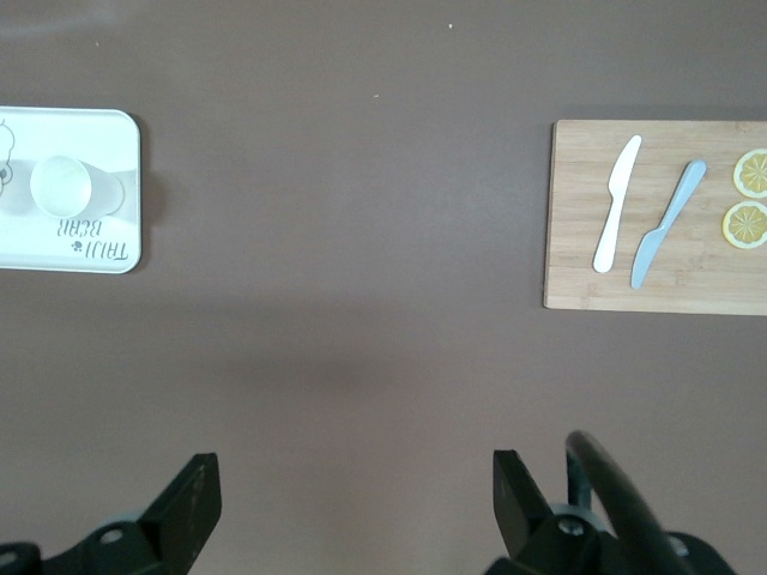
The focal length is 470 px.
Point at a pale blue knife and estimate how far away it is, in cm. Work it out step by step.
Position in the image: (693, 173)
Edges: (630, 281), (699, 160)
Apparent size = √((699 - 630)² + (281 - 160)²) = 139 px
Actual size ≈ 16.7 cm
Distance from the camera = focal length × actual size / apparent size = 470 × 16.7 / 139 = 56.5 cm
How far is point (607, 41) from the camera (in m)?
0.573
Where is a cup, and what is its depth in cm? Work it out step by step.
Position in the image: (70, 188)
Edges: (77, 161), (77, 216)
Apparent size = 216 - 161 = 55 px
Actual size ≈ 7.1 cm
Distance from the camera = focal length × actual size / apparent size = 470 × 7.1 / 55 = 60.7 cm
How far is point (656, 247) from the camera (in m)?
0.579
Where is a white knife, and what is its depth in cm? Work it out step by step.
Position in the image: (624, 164)
Edges: (599, 272), (629, 140)
Apparent size = √((629 - 599)² + (272 - 140)²) = 135 px
Actual size ≈ 16.7 cm
Distance from the camera = focal length × actual size / apparent size = 470 × 16.7 / 135 = 58.1 cm
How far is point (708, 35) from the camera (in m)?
0.565
